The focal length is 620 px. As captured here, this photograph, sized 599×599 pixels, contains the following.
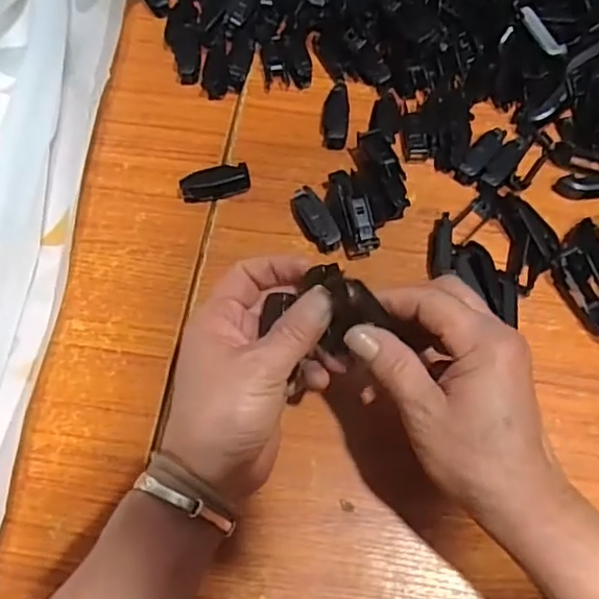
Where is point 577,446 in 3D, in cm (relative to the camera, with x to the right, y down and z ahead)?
(17.4, 9.1, 37.8)

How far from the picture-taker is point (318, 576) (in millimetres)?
350

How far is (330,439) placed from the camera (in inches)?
15.04

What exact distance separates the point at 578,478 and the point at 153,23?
0.47 metres

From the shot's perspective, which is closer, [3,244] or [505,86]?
[3,244]

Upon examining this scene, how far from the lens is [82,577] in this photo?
11.14 inches

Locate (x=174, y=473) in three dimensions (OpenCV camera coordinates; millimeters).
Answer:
(-60, 83, 296)

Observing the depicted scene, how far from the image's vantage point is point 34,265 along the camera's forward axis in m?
0.42

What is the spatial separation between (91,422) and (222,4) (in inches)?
12.97

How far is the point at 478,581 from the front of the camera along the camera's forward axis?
352 mm

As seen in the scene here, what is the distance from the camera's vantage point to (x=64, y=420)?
38.9cm

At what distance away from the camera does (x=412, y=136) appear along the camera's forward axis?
1.497ft

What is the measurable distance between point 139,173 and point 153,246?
61 millimetres

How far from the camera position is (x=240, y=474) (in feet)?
1.01

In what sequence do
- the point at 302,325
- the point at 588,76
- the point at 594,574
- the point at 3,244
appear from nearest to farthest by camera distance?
the point at 594,574 → the point at 302,325 → the point at 3,244 → the point at 588,76

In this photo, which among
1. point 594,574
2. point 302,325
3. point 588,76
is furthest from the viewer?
point 588,76

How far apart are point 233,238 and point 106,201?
0.10m

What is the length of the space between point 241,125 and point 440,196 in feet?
0.52

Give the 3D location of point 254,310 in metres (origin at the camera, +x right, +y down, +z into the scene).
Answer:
(-0.026, 0.006, 0.358)

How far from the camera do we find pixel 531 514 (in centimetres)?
26.5

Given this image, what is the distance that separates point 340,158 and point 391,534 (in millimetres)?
267

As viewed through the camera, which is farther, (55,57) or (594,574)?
(55,57)

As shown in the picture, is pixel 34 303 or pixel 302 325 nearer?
pixel 302 325
